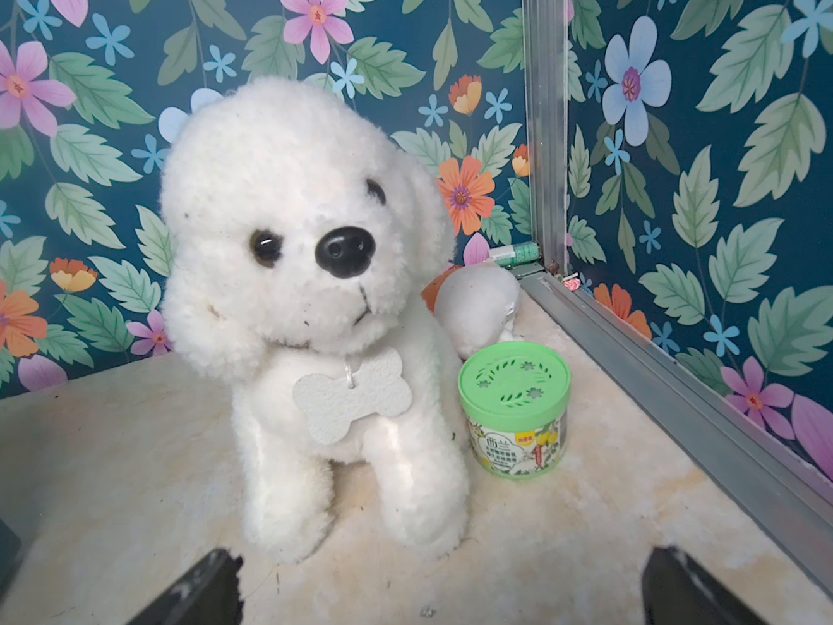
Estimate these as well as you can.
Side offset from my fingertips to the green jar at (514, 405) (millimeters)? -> right 46
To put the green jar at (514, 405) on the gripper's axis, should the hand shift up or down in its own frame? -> down
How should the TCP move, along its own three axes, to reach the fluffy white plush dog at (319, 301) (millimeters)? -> left 43 / up 25 / forward 85
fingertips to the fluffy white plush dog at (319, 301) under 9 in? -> Yep
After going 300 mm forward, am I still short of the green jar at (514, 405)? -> Nope
